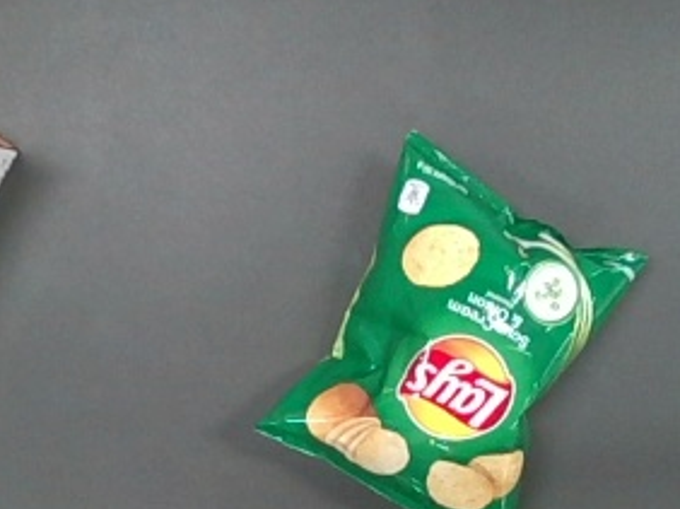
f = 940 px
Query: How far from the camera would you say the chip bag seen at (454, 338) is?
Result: Around 51 cm.
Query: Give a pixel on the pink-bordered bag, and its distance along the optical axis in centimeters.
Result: No pink-bordered bag in this image.
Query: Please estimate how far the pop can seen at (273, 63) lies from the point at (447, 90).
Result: Not visible.
